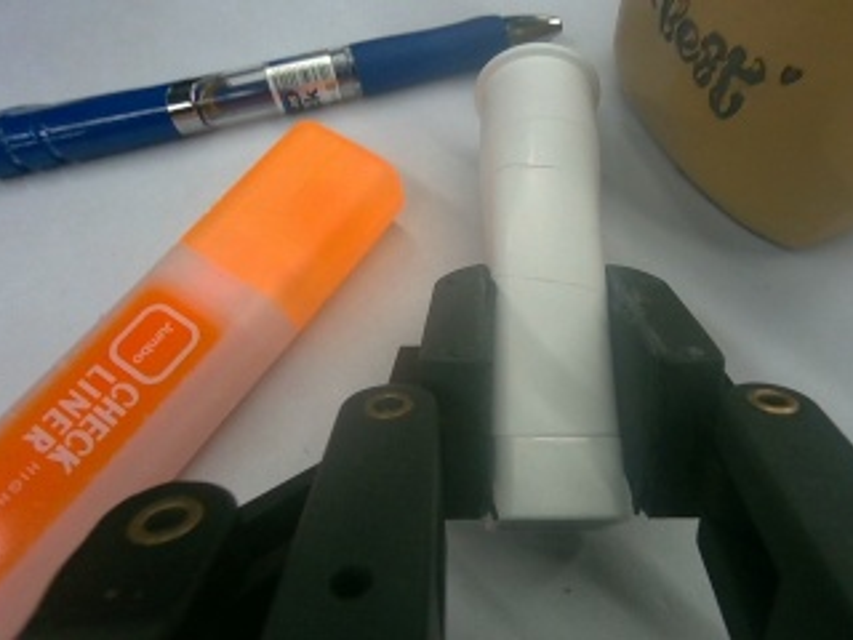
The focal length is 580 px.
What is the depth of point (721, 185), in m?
0.117
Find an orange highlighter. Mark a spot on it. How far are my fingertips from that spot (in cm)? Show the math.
Where the fingertips would meet: pixel (551, 353), depth ≈ 11.2 cm
Orange highlighter: pixel (107, 428), depth ≈ 8.7 cm
Ahead = object depth − fingertip depth = 8.7 − 11.2 = -2.5 cm
Right of the fingertips ≈ -6.9 cm
Down from the fingertips ≈ 1.0 cm
Total distance = √(ahead² + right² + down²) = √((-2.5)² + (-6.9)² + 1.0²) = 7.4 cm
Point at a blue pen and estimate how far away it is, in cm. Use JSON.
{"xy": [30, 140], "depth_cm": 12.5}
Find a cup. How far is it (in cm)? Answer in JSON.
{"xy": [819, 105], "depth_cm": 9.3}
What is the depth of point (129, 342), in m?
0.093
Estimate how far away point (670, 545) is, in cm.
9.6
